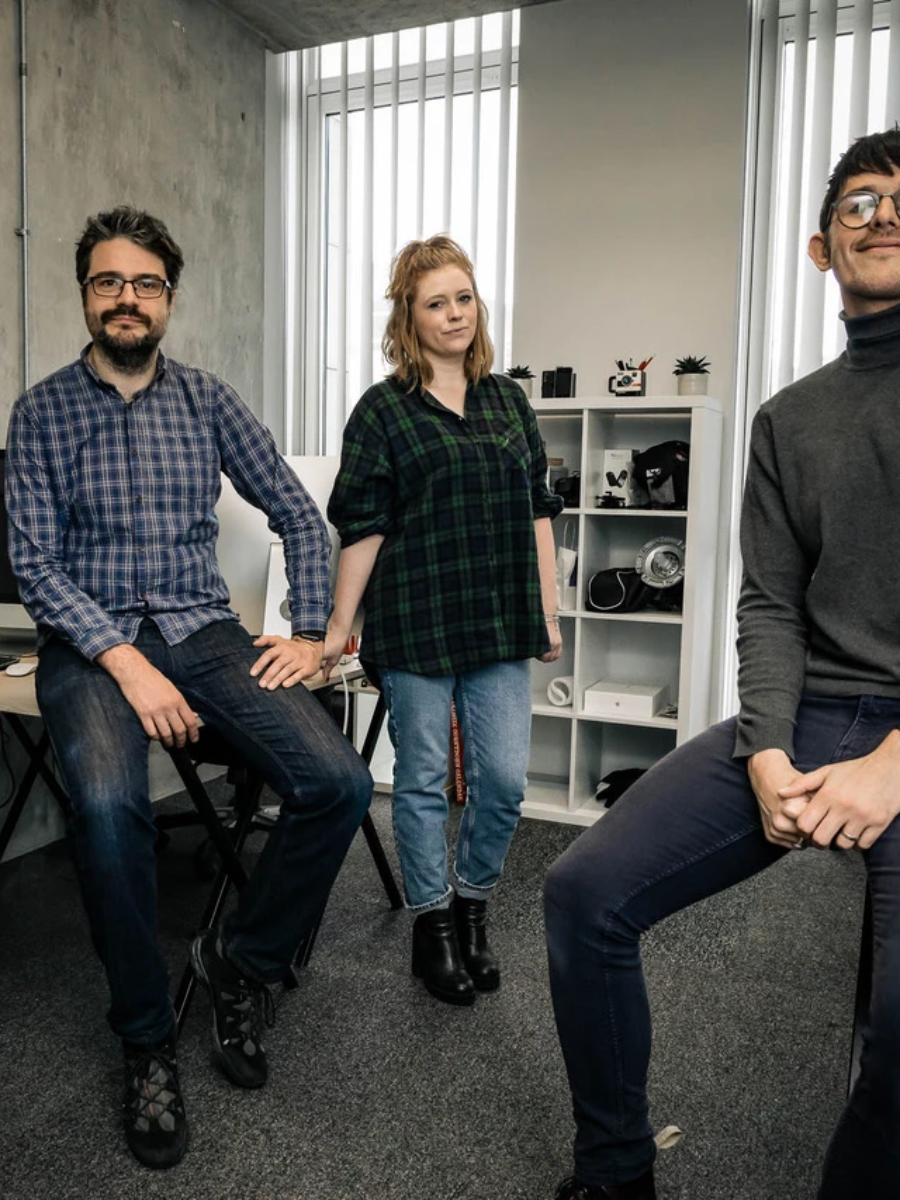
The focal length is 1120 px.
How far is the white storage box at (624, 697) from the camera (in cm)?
415.2
